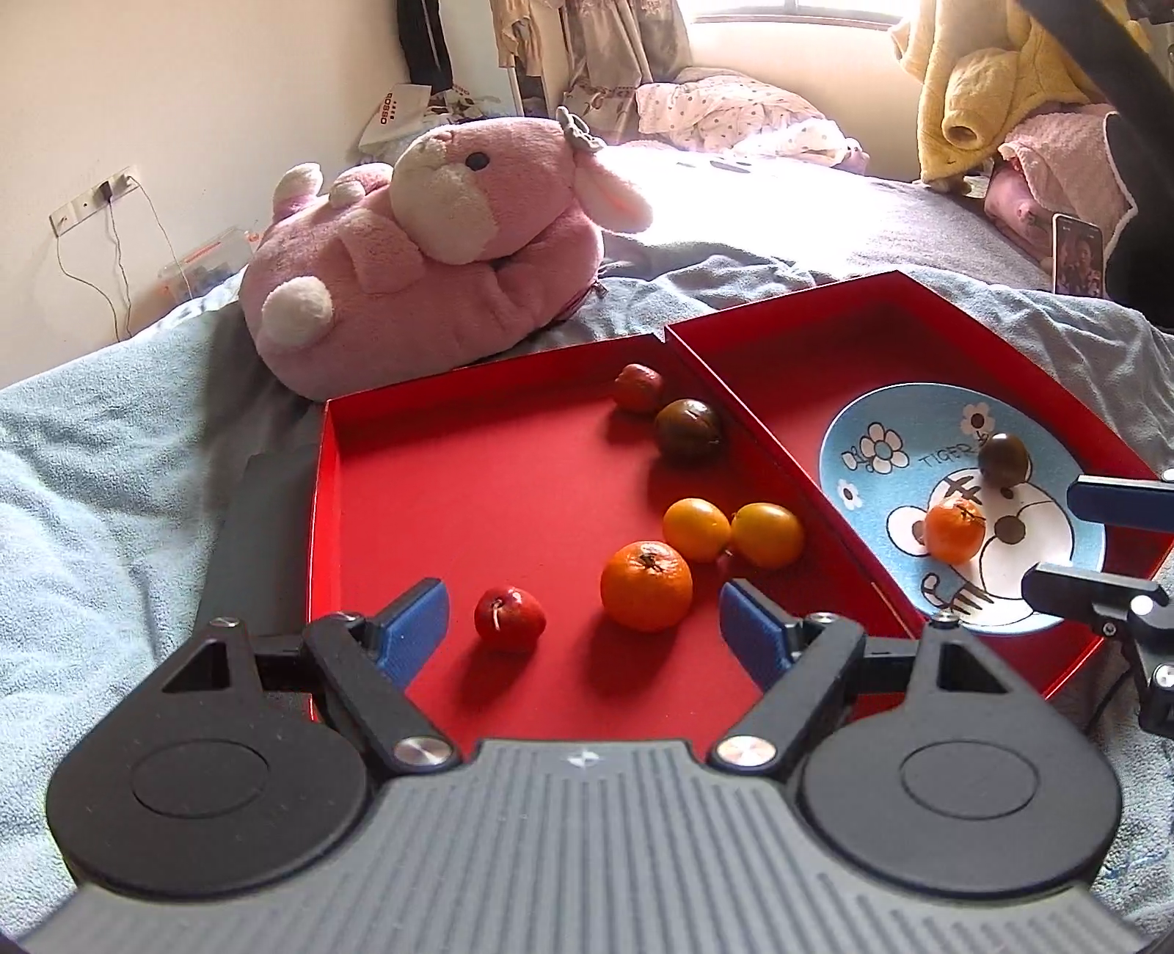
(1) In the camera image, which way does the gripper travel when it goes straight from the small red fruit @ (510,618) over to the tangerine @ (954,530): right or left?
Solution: Right.
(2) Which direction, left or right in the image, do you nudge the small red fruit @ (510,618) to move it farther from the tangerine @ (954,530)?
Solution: Left.
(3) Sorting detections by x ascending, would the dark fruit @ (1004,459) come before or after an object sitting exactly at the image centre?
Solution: After.
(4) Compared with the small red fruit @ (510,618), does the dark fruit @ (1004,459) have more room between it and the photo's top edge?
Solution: No.
